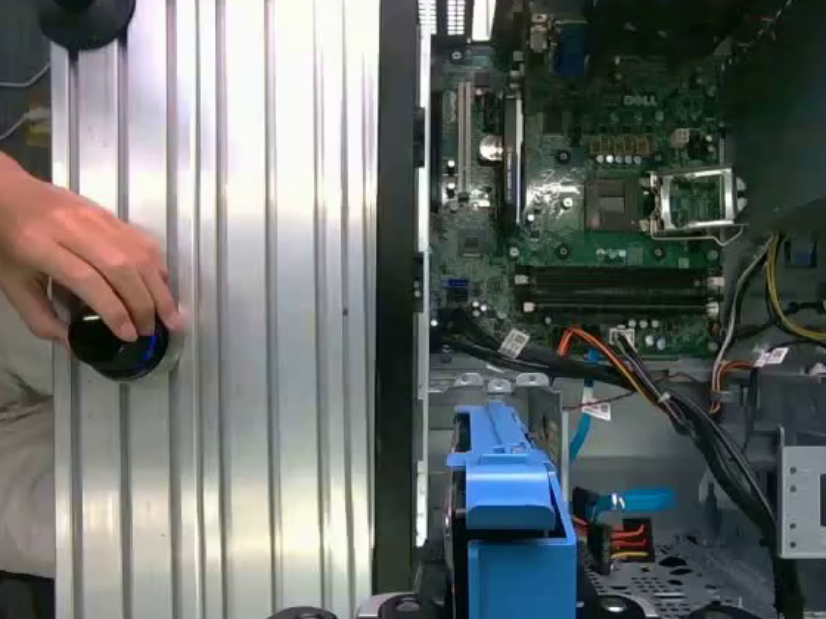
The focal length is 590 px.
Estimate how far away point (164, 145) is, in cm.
48.3
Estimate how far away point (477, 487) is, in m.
0.115
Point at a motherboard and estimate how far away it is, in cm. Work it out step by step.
Location: (578, 214)
Edges: (557, 338), (594, 62)
Size in the image = sqrt((594 - 557)**2 + (338 - 62)**2) = 278 px
True size ~ 22.8 cm
Distance from the camera = focal length * true size / size in the image = 590 * 22.8 / 278 = 48.4 cm
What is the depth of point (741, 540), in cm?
44.4
